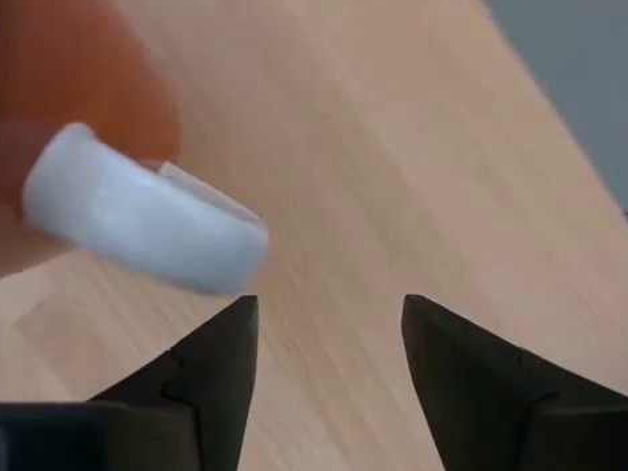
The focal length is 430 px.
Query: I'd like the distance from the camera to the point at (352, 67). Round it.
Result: About 32 cm.
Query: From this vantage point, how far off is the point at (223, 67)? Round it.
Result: 31 cm, roughly.
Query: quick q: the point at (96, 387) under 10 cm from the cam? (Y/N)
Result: N
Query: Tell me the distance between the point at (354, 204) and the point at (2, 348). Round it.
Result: 29 cm or so.
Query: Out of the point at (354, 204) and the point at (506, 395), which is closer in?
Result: Should be the point at (506, 395).
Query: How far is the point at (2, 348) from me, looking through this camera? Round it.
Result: Depth: 31 cm.
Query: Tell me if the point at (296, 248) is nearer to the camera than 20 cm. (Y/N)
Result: N
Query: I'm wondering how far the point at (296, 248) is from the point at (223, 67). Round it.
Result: 14 cm
